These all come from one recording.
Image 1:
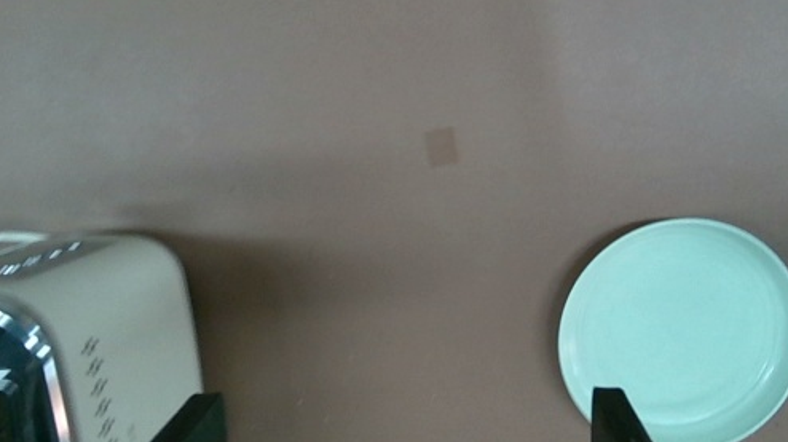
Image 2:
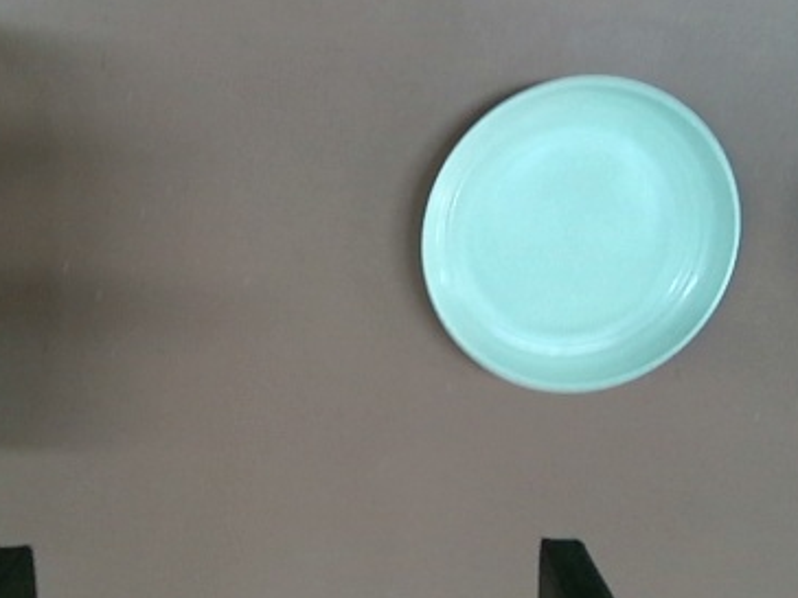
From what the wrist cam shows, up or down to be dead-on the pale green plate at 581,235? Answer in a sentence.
Shift up.
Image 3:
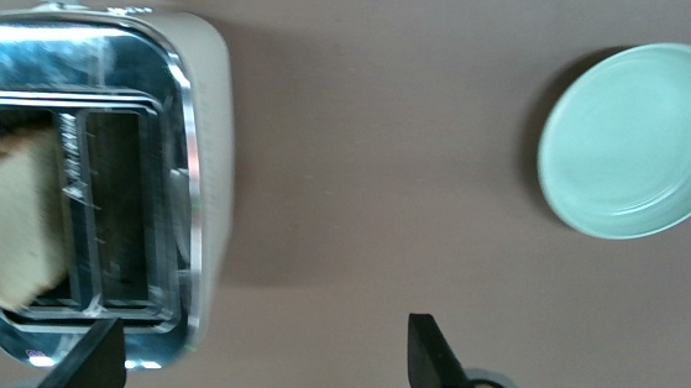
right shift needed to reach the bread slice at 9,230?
No.
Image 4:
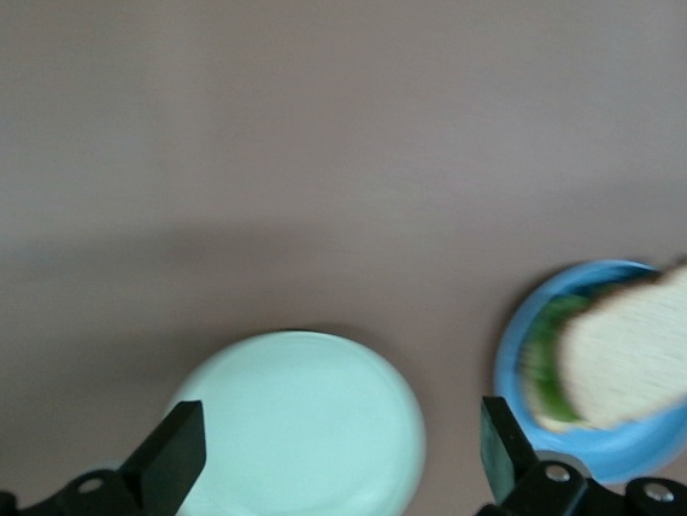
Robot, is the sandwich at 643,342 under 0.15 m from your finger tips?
No.
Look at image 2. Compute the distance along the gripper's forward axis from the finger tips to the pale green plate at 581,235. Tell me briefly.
Something like 0.379 m.
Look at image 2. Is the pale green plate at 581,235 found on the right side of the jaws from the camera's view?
Yes.
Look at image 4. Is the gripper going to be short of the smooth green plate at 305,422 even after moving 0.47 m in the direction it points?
No.
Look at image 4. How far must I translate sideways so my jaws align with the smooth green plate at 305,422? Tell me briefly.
Something like 0.048 m to the left.
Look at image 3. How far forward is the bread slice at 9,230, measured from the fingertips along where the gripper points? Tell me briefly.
Something like 0.111 m.
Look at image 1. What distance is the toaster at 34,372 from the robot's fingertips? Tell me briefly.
0.286 m.
